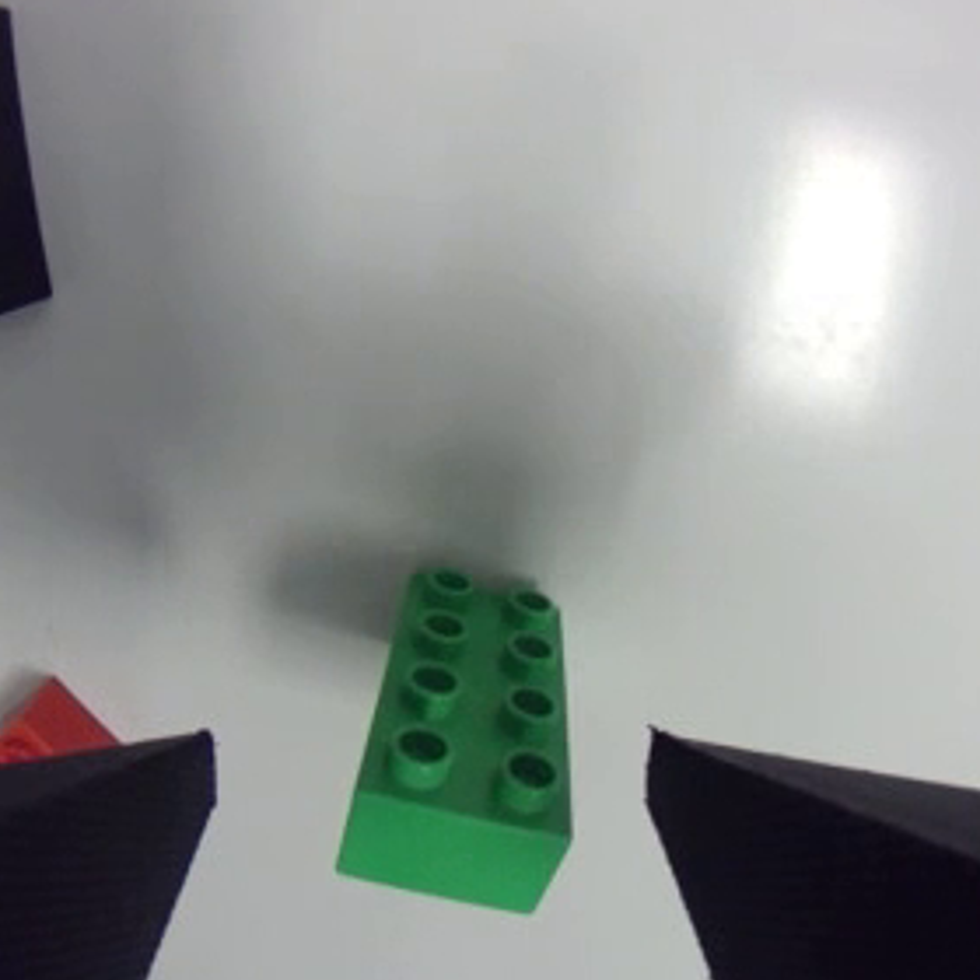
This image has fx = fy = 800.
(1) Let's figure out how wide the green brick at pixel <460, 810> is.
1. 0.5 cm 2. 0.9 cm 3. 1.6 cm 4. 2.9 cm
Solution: 4. 2.9 cm
